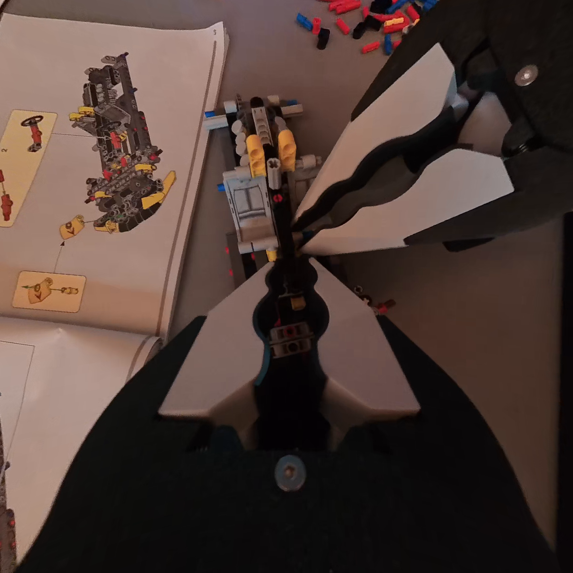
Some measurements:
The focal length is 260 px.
- How far into the scene is the spot at pixel x=86, y=108, counting from the camera?
1) 97 mm 2) 20 mm 3) 44 mm 4) 212 mm
- 4
- How far does the spot at pixel x=473, y=7 lie from the point of view of this shot?
1) 55 mm 2) 93 mm 3) 19 mm 4) 32 mm
- 2
- As seen in the photo, which lies farther from the camera: the spot at pixel x=166, y=189 or the spot at pixel x=191, y=400?
1) the spot at pixel x=191, y=400 2) the spot at pixel x=166, y=189
- 2
- Report the point-to-point distance between the spot at pixel x=473, y=7 and the spot at pixel x=166, y=189.
1) 185 mm 2) 89 mm
- 1
- What's the length of the vector from the spot at pixel x=191, y=400 to the spot at pixel x=86, y=108?
1) 439 mm 2) 749 mm 3) 257 mm
- 3
- Which of the two, the spot at pixel x=515, y=283 or the spot at pixel x=416, y=421, is further from the camera?
1) the spot at pixel x=416, y=421 2) the spot at pixel x=515, y=283
- 2
- what is distance of the spot at pixel x=462, y=221 to the camera
1) 32 mm 2) 68 mm 3) 100 mm 4) 47 mm
- 3
- Could you work out the distance between the spot at pixel x=515, y=283 and the spot at pixel x=462, y=221?
1) 117 mm 2) 231 mm 3) 456 mm 4) 901 mm
- 1
